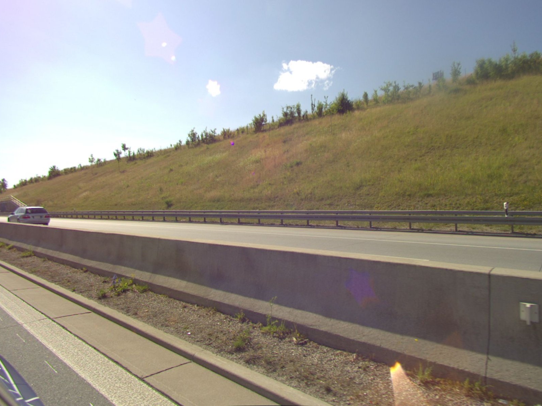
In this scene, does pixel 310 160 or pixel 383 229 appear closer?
pixel 383 229

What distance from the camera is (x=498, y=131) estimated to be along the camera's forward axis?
23386 millimetres

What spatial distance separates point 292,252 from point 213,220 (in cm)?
1801

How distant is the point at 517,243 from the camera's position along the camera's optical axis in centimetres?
1069

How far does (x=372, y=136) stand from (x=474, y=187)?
15574 millimetres

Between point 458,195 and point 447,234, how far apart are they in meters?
4.99

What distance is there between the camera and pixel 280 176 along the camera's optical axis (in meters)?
31.4

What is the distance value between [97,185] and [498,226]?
71.1m

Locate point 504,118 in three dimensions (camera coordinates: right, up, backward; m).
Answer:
(16.98, 6.01, -24.51)

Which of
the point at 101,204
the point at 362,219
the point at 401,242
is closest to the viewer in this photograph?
the point at 401,242

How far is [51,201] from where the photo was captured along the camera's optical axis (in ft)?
242

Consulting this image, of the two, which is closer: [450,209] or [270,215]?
[450,209]

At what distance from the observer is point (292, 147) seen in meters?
40.9

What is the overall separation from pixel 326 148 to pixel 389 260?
90.7ft

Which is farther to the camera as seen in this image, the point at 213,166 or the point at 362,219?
the point at 213,166

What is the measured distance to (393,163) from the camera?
2524cm

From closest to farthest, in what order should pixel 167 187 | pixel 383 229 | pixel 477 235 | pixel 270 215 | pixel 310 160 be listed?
pixel 477 235
pixel 383 229
pixel 270 215
pixel 310 160
pixel 167 187

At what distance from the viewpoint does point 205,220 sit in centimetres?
2704

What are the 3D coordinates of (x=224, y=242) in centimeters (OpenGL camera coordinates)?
(-170, -141, -1232)

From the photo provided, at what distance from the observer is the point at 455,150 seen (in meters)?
23.5

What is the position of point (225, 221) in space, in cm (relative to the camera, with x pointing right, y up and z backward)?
(-347, -134, -2574)

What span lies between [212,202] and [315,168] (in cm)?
1008

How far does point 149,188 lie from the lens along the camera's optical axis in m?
48.1
